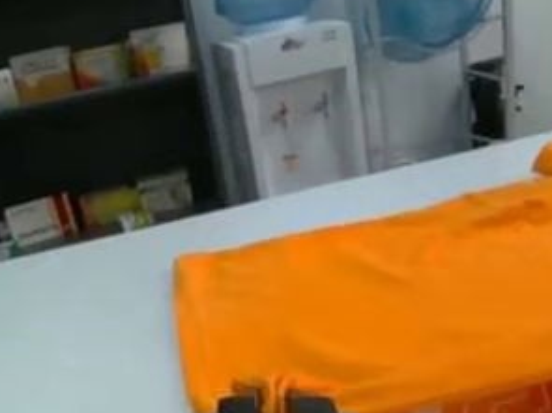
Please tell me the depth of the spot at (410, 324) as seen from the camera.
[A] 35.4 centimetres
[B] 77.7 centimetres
A
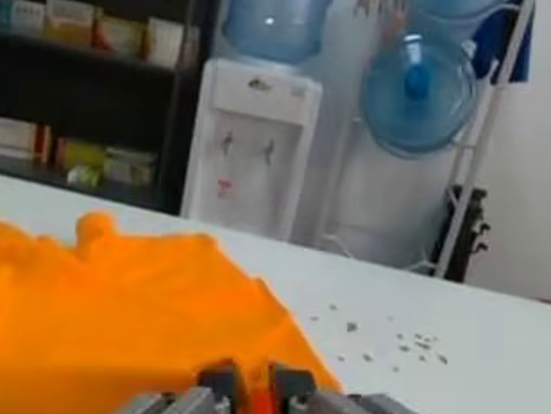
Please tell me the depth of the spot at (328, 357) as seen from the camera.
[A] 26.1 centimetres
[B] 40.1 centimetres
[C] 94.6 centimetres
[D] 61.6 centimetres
B
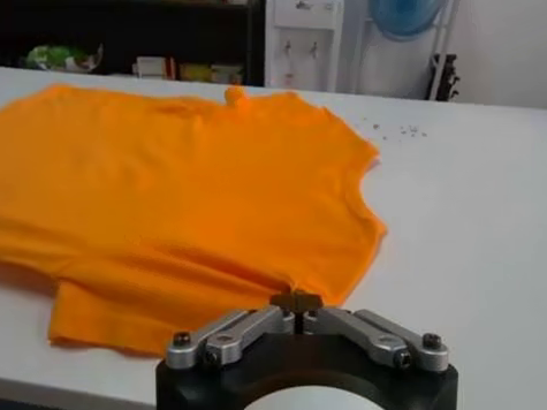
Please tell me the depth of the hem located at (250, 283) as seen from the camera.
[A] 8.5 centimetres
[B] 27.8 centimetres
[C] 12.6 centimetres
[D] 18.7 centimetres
B
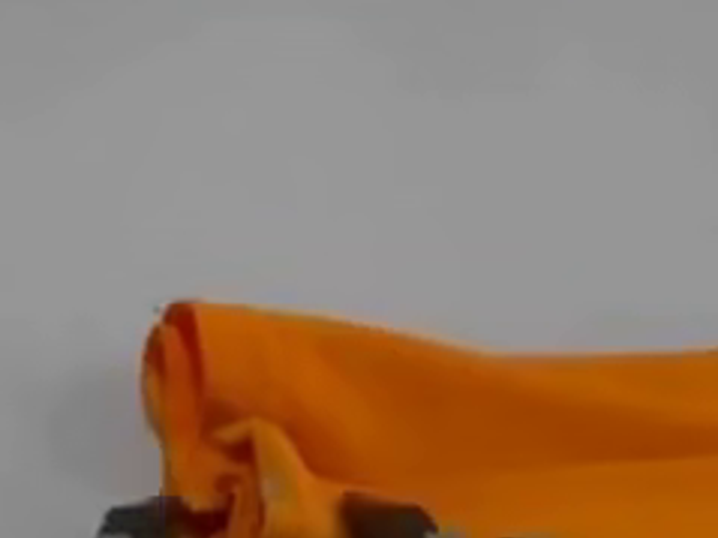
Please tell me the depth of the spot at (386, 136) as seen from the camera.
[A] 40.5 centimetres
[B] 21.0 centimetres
A
